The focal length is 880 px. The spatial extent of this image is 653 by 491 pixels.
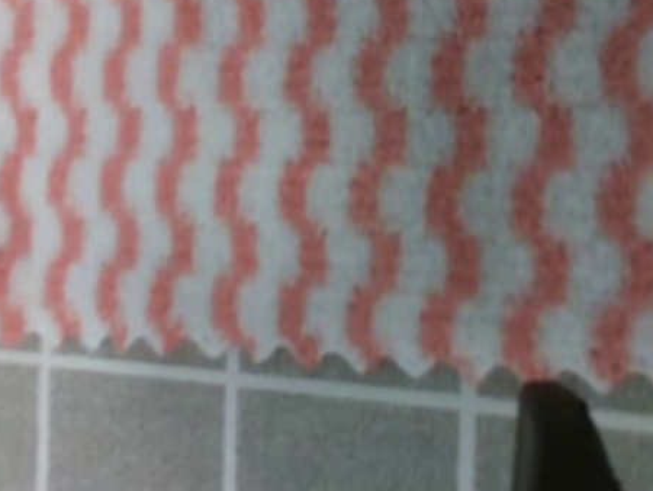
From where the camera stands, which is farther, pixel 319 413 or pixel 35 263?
pixel 35 263

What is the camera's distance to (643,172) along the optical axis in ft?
0.463

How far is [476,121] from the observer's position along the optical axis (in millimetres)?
153

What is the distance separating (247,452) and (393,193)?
0.058m

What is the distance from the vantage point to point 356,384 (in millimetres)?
161

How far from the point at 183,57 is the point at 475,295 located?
76 mm

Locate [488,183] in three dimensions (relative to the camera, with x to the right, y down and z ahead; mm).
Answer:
(28, -11, 151)

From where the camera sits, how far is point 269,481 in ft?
0.551

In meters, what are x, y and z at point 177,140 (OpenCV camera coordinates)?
(-0.030, -0.021, 0.178)

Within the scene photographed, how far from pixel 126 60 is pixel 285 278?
2.29 inches

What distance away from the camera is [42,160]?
0.633 ft

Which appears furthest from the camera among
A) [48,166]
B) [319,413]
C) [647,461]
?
[48,166]

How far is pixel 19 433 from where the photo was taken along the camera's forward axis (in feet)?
0.637

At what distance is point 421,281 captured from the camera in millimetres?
156

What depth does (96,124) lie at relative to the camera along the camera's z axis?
18.7 cm

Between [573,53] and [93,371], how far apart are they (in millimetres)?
114

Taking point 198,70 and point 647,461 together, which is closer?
point 647,461

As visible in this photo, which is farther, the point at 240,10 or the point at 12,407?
the point at 12,407

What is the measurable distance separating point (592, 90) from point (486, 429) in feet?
0.194

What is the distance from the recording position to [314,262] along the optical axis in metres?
0.165

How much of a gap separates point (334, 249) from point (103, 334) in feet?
0.181

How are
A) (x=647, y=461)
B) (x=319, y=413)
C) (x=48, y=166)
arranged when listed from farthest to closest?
(x=48, y=166) → (x=319, y=413) → (x=647, y=461)

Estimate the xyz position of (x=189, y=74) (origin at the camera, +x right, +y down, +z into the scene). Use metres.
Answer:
(-0.027, -0.034, 0.178)
